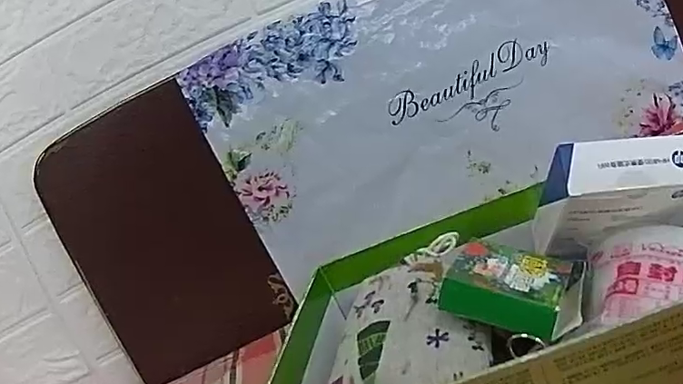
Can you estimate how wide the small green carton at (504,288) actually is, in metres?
0.069
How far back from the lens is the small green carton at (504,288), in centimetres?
33.0
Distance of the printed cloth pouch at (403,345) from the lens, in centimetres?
34.4
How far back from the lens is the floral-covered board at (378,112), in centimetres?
59.4
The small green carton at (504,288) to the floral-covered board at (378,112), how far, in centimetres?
31.6
